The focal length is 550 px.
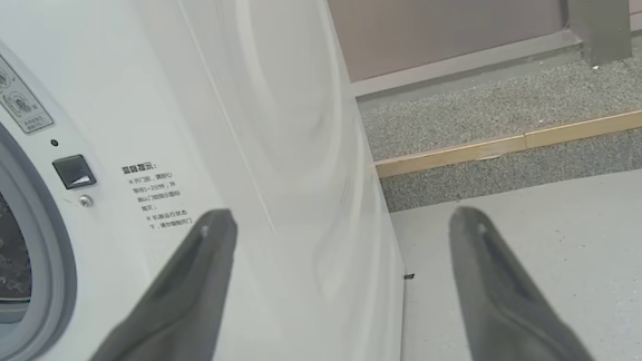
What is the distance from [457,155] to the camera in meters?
1.006

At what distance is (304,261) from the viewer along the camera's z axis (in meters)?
0.459

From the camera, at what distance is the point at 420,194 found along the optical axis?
1.057 metres

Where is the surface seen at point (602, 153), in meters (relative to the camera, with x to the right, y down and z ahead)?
(0.501, -0.048, 0.956)

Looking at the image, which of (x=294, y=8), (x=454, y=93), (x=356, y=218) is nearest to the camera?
(x=294, y=8)

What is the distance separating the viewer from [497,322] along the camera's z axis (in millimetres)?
88

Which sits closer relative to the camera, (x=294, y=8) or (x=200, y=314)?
(x=200, y=314)

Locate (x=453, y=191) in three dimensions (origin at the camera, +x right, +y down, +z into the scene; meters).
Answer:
(0.250, 0.021, 1.040)

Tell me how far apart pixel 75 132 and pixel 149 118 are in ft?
0.208

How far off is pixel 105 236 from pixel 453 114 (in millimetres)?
849

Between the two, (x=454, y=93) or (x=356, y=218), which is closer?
(x=356, y=218)

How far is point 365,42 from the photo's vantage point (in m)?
1.311

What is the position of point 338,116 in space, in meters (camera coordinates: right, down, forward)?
(0.020, -0.076, 0.651)

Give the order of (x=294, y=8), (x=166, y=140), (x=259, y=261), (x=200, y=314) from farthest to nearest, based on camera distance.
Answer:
(x=294, y=8) > (x=259, y=261) > (x=166, y=140) > (x=200, y=314)

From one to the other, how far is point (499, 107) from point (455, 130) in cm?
11.0

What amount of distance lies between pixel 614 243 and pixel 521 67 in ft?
1.701

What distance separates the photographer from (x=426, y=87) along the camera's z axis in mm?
1261

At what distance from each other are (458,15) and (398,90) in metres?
0.225

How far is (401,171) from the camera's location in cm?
104.0

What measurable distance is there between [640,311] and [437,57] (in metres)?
0.770

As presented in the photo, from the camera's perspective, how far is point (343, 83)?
0.717 metres

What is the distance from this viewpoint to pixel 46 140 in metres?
0.357

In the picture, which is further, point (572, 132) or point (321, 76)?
point (572, 132)
